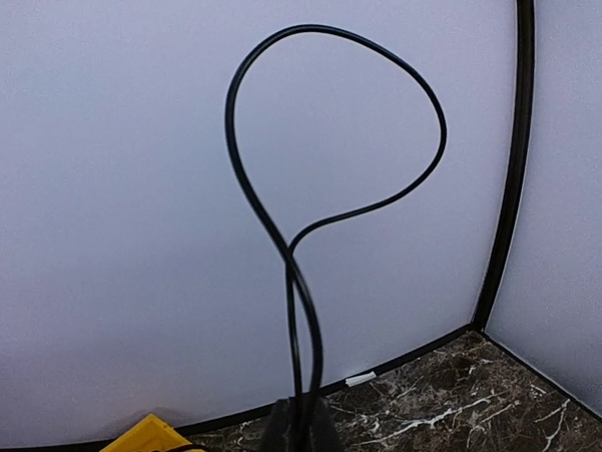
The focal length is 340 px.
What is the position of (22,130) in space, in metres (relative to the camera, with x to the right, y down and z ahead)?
(-0.300, -0.104, 0.277)

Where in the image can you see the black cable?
[289, 254]

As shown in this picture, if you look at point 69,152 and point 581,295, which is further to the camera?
point 581,295

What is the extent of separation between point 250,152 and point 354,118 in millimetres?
153

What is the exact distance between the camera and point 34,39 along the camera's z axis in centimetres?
24.9

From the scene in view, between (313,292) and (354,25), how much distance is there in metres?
0.390

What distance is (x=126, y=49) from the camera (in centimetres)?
30.3

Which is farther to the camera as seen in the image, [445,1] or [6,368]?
[445,1]

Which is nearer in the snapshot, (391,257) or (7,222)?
(7,222)

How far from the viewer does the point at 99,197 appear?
343 millimetres

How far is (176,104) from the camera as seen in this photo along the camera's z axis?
0.349 metres

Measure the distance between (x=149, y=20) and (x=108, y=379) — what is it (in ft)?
1.556

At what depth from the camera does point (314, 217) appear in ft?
1.563

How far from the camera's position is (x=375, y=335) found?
0.622 meters

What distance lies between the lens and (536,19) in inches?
20.26

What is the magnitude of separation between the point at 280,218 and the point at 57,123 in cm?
30.2

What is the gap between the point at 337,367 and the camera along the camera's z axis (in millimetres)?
605

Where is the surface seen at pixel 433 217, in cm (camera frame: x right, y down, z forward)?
(23.8, -1.5, 58.9)
